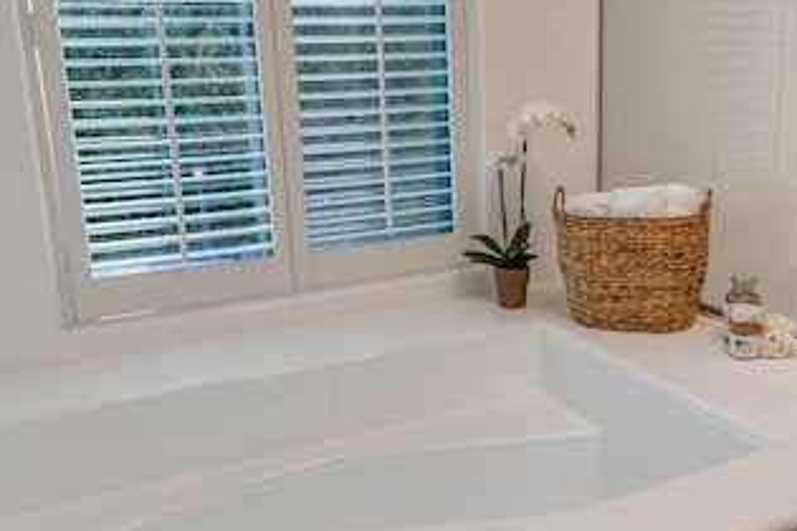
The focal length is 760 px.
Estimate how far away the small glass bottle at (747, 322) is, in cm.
171.5
